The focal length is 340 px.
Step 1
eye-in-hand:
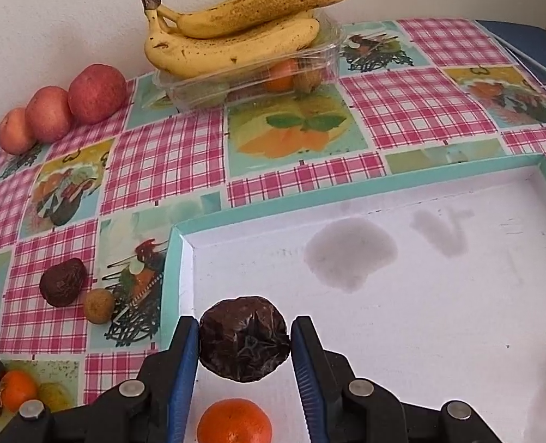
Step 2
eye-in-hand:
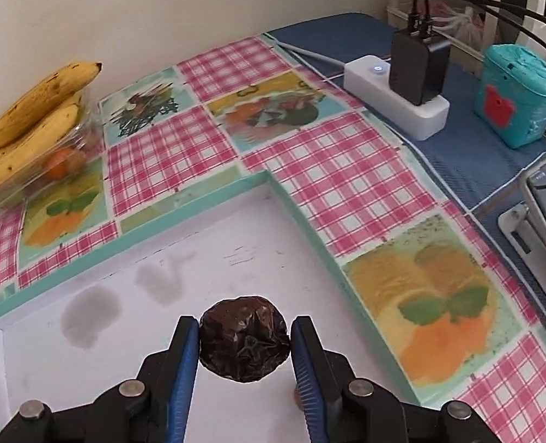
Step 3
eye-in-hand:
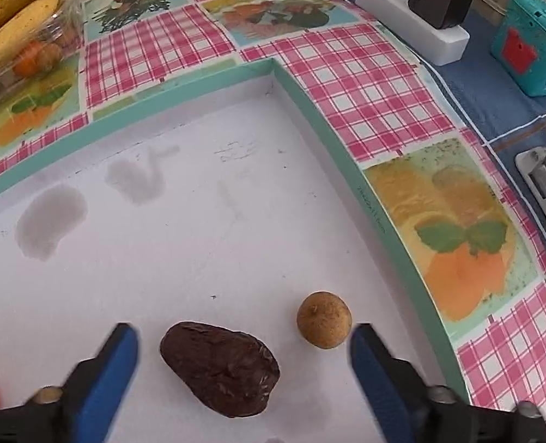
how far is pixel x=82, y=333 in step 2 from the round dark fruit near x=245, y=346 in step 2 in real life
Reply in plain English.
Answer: The vector from the round dark fruit near x=245, y=346 in step 2 to pixel x=82, y=333 in step 2 has a length of 0.183 m.
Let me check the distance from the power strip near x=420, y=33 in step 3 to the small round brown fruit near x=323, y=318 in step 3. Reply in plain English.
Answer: The estimated distance from the small round brown fruit near x=323, y=318 in step 3 to the power strip near x=420, y=33 in step 3 is 0.254 m.
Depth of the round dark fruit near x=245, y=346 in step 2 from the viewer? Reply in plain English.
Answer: Looking through the camera, the round dark fruit near x=245, y=346 in step 2 is about 0.104 m away.
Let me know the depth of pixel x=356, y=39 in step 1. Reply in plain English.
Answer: From where the picture was taken, pixel x=356, y=39 in step 1 is about 0.366 m away.
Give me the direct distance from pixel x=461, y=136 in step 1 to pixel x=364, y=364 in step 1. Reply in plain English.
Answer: Pixel x=461, y=136 in step 1 and pixel x=364, y=364 in step 1 are 0.201 m apart.
